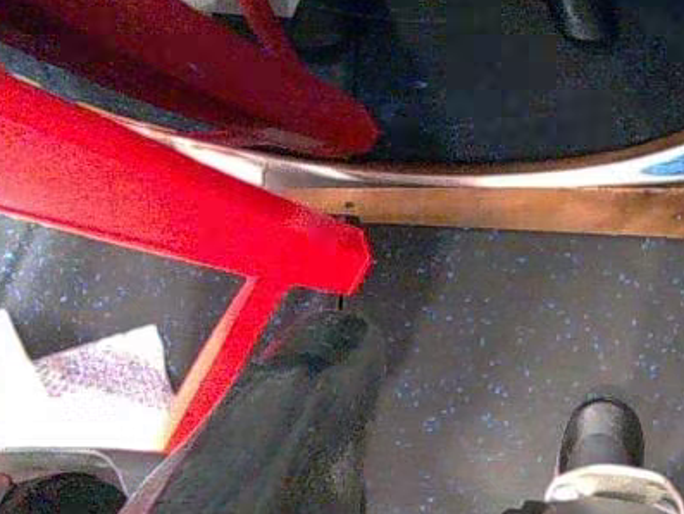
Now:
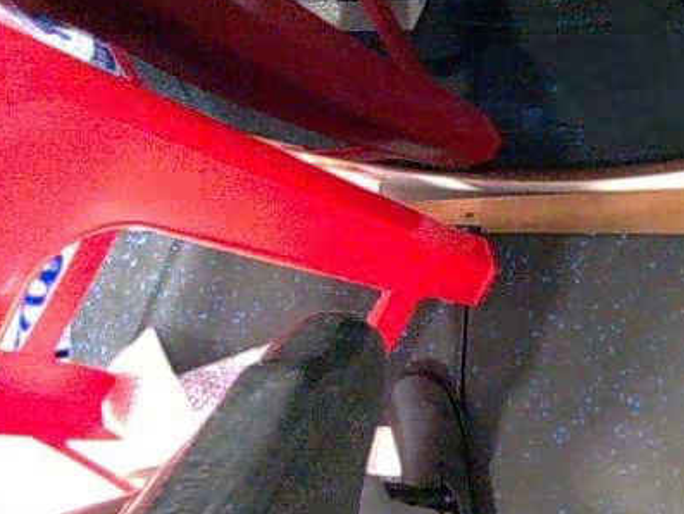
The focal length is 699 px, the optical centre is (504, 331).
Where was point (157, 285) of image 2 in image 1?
[11, 264]
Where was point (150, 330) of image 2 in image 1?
[3, 311]
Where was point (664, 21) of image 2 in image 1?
[536, 27]
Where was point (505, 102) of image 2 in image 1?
[383, 95]
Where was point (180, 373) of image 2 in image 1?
[35, 358]
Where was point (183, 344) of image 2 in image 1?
[40, 327]
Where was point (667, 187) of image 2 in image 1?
[541, 186]
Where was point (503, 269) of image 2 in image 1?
[379, 260]
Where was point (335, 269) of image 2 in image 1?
[196, 254]
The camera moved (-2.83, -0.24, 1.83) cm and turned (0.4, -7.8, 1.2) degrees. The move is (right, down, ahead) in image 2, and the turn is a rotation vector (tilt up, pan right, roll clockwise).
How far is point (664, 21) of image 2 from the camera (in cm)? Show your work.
Same point in image 1: (536, 27)
Lens distortion: small
Without the rotation = (536, 27) rotated by (-0.4, 7.8, -1.2) degrees = (626, 27)
Shift in x = 626 − 664 = -38 px
Pixels from centre = 626 − 504 = 122 px
Depth = (focal length × move right − pixels from centre × move ahead) ÷ shift = (699 × (-2.83) − 122 × 1.83) ÷ (-38) = (-1978.17 − 223.26) ÷ (-38) = -2201.43 ÷ (-38) = 57.9 cm
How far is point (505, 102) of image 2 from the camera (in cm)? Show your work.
Same point in image 1: (383, 95)
Lens distortion: small
Without the rotation = (383, 95) rotated by (-0.4, 7.8, -1.2) degrees = (475, 105)
Shift in x = 475 − 505 = -30 px
Pixels from centre = 475 − 504 = -29 px
Depth = (focal length × move right − pixels from centre × move ahead) ÷ shift = (699 × (-2.83) − (-29) × 1.83) ÷ (-30) = (-1978.17 − (-53.07)) ÷ (-30) = -1925.1 ÷ (-30) = 64.2 cm
